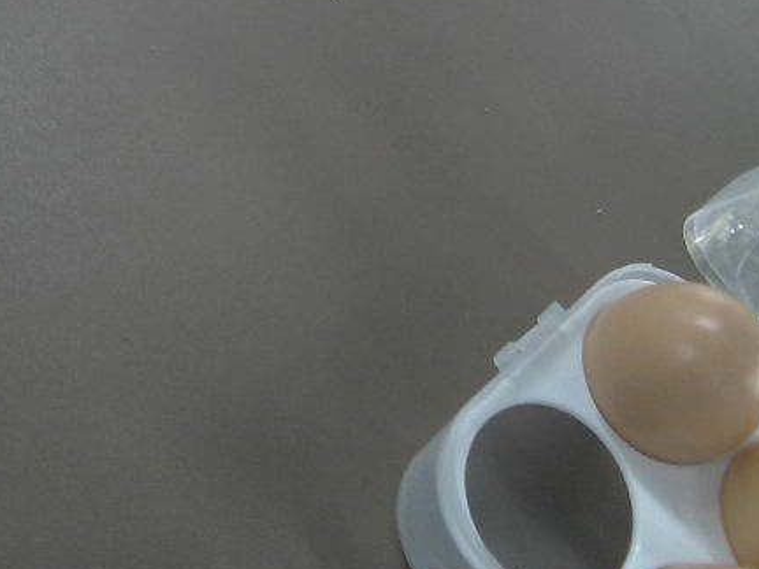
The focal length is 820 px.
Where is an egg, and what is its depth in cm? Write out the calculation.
Position in the image: (679, 357)
Opposite edges: (647, 288), (721, 455)
Size in the image = sqrt((721 - 647)^2 + (455 - 288)^2) = 183 px
Physical size: about 4.1 cm
Depth = focal length * physical size / size in the image = 820 * 4.1 / 183 = 18.4 cm
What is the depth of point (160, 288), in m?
0.21
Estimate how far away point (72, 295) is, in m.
0.21
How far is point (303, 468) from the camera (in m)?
0.20
